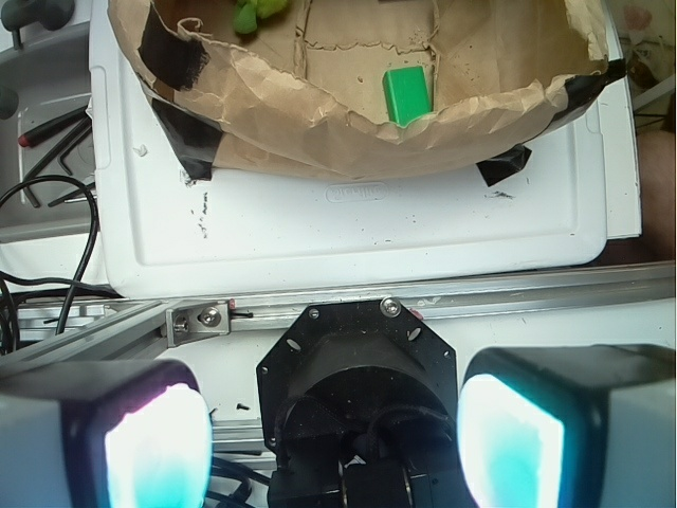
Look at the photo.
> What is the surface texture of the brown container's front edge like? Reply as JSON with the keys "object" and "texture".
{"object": "brown container's front edge", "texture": "wrinkled and creased"}
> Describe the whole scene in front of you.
An open brown paper or cardboard container, patched with black tape, sits on a white plastic surface and holds a green block and a yellow-green object. To the left is a grey tray with tools and some black cables, and a metal rail runs across the view. In the foreground are a black mounting plate and two dark gripper fingers with brightly glowing inner faces.
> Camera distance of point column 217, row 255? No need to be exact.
Around 29 centimeters.
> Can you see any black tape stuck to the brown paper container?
Yes, there is black tape on it.
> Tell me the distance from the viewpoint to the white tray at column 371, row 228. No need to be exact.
Around 28 centimeters.
